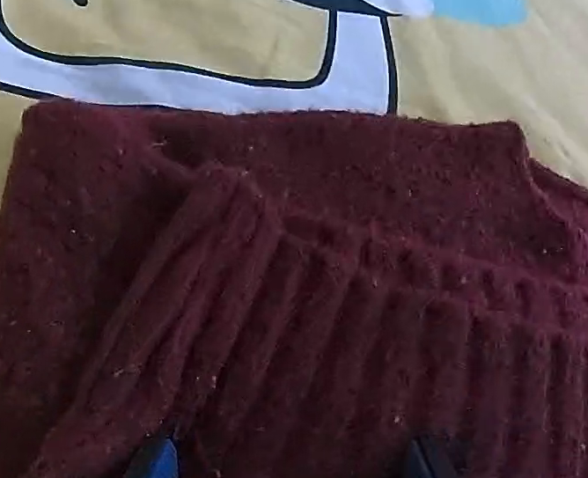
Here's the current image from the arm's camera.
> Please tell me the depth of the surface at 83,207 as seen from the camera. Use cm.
13.6 centimetres
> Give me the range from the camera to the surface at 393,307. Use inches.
5.6 inches
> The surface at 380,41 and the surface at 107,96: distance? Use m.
0.146 metres
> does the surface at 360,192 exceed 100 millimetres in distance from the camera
yes
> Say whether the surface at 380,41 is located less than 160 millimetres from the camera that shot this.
no
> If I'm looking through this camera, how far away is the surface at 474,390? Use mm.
131 millimetres
